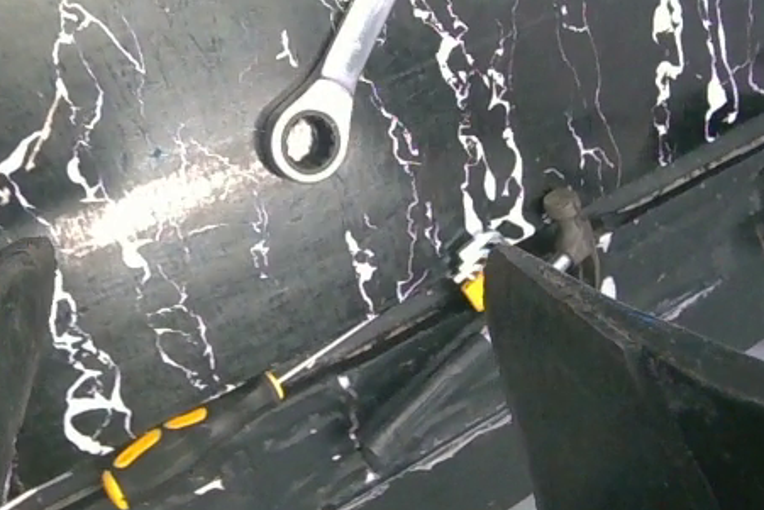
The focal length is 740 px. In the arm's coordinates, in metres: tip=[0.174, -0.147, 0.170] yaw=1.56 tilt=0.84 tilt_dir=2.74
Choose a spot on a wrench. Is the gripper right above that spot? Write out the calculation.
Wrench: at (307, 119)
Going straight down, the gripper lands at: (113, 171)
Offset right in the image ≈ 0.084 m
Offset up in the image ≈ 0.020 m
Image right, in the arm's axes = (cos(yaw), sin(yaw)) = (cos(1.56), sin(1.56)) = (0.011, 1.000)
Image up, in the arm's axes = (-sin(yaw), cos(yaw)) = (-1.000, 0.011)
Move = offset right · image right + offset up · image up = 0.084 · (0.011, 1.000) + 0.020 · (-1.000, 0.011) = (-0.019, 0.084) m
Goal = tip + move = (0.174, -0.147) + (-0.019, 0.084) = (0.155, -0.063) m
Distance to move = √((-0.019)² + 0.084²) = 0.086 m
Lined up (within 0.02 m)? 0.086 ≥ 0.02, so no
